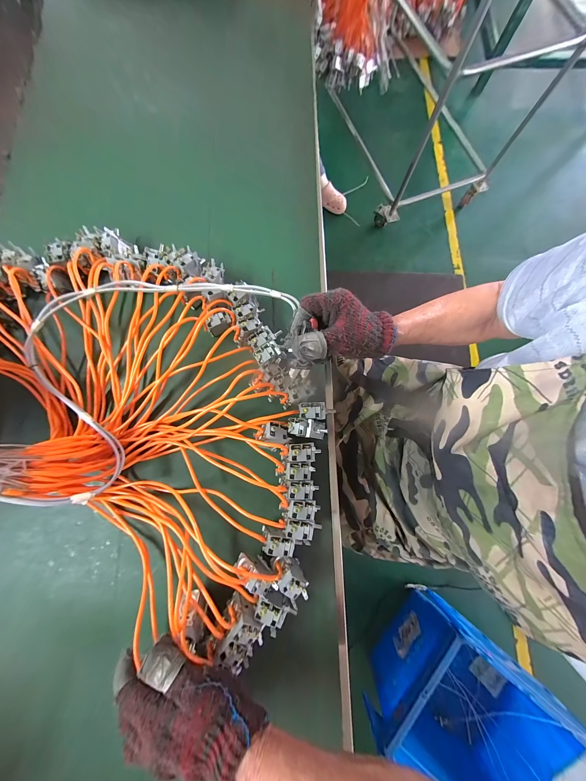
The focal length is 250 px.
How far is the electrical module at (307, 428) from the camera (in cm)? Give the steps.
Edges: (287, 426), (327, 430)
Actual size ~ 5.8 cm
Size in the image = sqrt((327 - 287)**2 + (430 - 426)**2) = 40 px
Depth = focal length * actual size / size in the image = 250 * 5.8 / 40 = 36.2 cm
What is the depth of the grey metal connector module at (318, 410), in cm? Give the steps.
Edges: (298, 412), (334, 410)
Actual size ~ 5.2 cm
Size in the image = sqrt((334 - 298)**2 + (412 - 410)**2) = 36 px
Depth = focal length * actual size / size in the image = 250 * 5.2 / 36 = 36.1 cm
